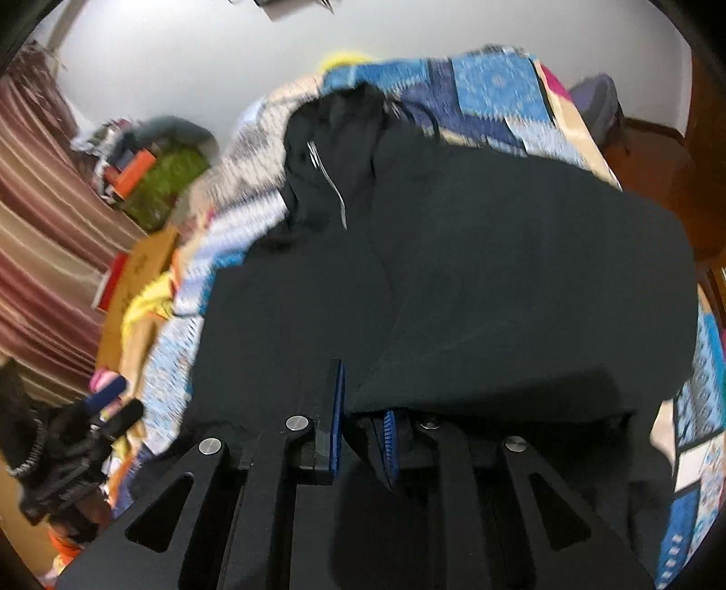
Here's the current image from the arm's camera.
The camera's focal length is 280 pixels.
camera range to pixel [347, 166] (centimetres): 23.8
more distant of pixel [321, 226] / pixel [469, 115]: pixel [469, 115]
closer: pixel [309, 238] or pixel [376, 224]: pixel [376, 224]
